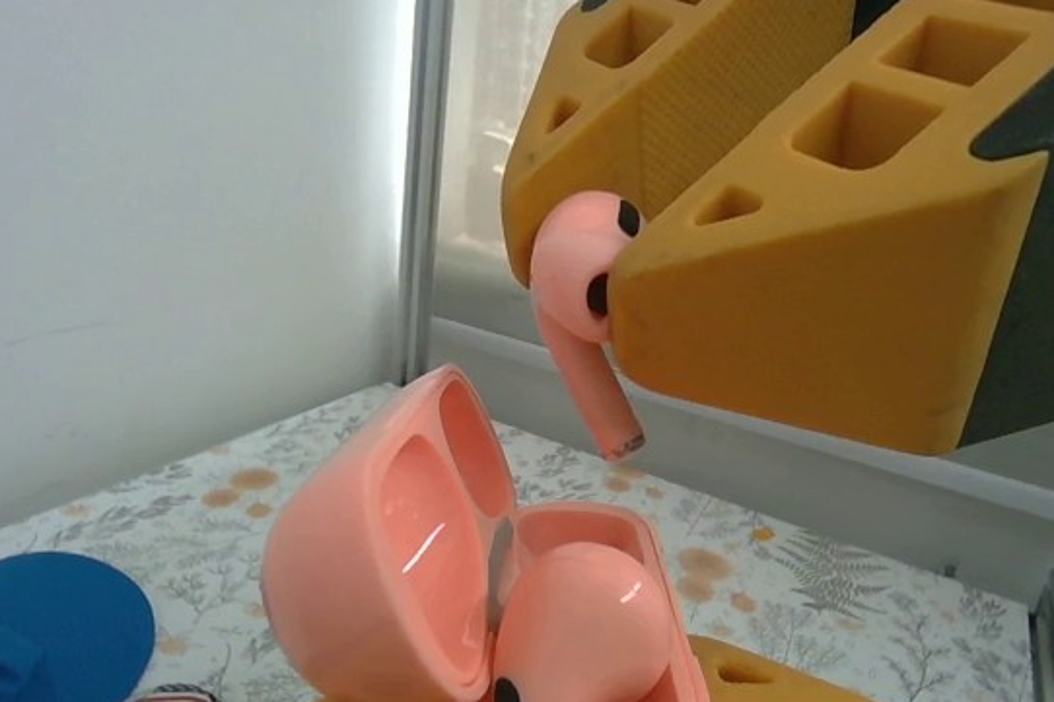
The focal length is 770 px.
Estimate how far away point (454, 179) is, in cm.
90.7
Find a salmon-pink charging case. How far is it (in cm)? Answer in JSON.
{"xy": [376, 549], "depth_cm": 5.5}
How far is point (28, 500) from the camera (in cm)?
61.8
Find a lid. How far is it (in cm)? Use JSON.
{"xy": [376, 588], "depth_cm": 5.5}
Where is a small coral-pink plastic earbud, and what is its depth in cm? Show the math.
Position in the image: (584, 640)
Endpoints: (496, 640), (670, 658)
Apparent size = √((670 - 496)² + (658 - 640)²) = 175 px
Physical size ≈ 1.4 cm
Distance from the camera = focal length × physical size / apparent size = 770 × 1.4 / 175 = 6.2 cm
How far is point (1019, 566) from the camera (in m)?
0.752
